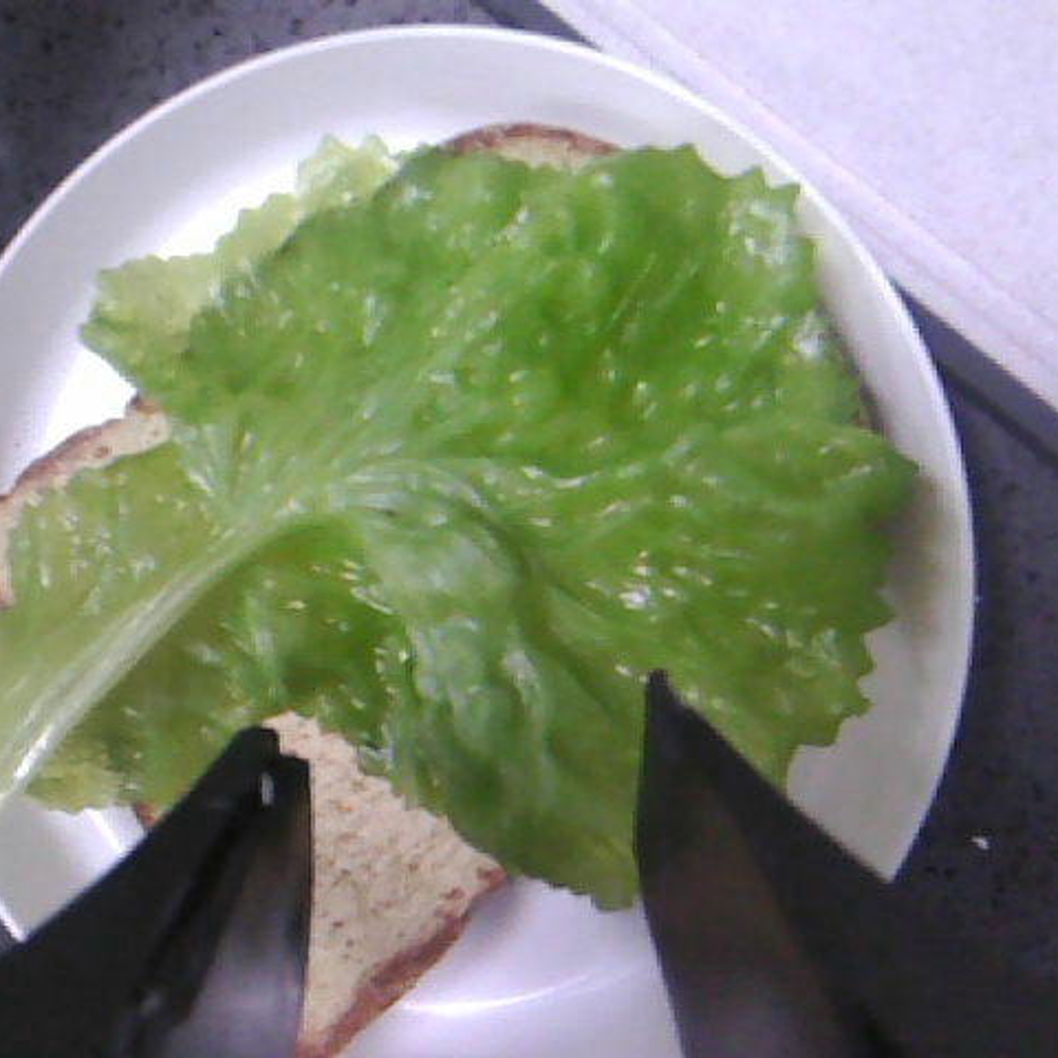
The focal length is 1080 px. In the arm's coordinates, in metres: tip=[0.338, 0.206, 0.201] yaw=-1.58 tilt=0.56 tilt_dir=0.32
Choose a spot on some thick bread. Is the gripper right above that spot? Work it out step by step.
Thick bread: at (397, 887)
Where the gripper would land: (516, 779)
Gap right in the image ≈ -0.026 m
Gap up in the image ≈ -0.019 m
Image right, in the arm's axes = (cos(yaw), sin(yaw)) = (cos(-1.58), sin(-1.58)) = (-0.009, -1.000)
Image up, in the arm's axes = (-sin(yaw), cos(yaw)) = (1.000, -0.009)
Move = gap right · image right + gap up · image up = -0.026 · (-0.009, -1.000) + (-0.019) · (1.000, -0.009) = (-0.019, 0.026) m
Goal = tip + move = (0.338, 0.206) + (-0.019, 0.026) = (0.319, 0.232) m
Distance to move = √((-0.019)² + 0.026²) = 0.032 m
Lined up (within 0.02 m)? 0.032 ≥ 0.02, so no
